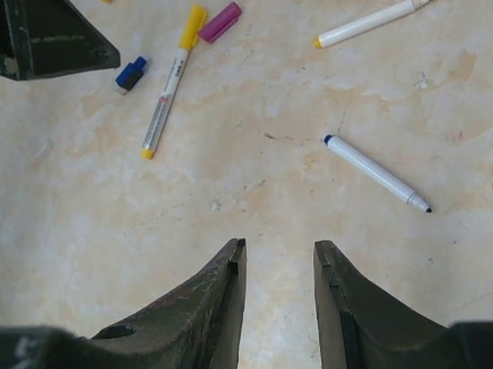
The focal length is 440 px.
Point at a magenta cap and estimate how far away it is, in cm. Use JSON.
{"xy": [214, 29], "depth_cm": 36.3}
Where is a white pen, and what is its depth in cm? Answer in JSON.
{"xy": [345, 151], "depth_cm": 28.3}
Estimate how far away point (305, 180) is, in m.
0.301
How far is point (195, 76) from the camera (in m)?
0.373
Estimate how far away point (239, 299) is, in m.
0.135
